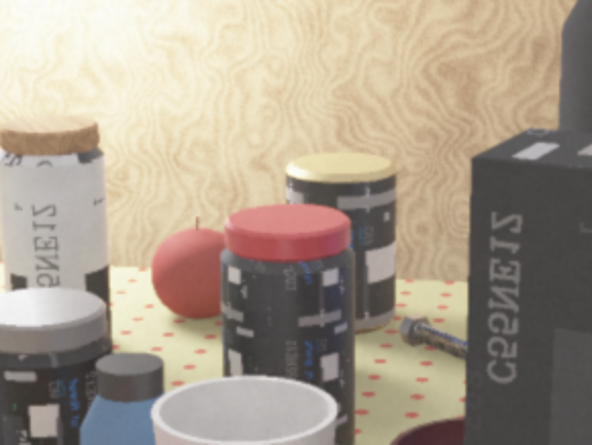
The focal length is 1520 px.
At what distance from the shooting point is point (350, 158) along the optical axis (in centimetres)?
102.8

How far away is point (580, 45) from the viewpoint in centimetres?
71.4

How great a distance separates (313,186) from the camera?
38.82 inches

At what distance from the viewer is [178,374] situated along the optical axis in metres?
0.94

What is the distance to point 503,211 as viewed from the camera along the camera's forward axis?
1.763ft

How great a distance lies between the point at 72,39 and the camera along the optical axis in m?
1.29

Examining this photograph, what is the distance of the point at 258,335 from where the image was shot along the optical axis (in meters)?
0.77

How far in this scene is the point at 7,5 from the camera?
129.6 centimetres
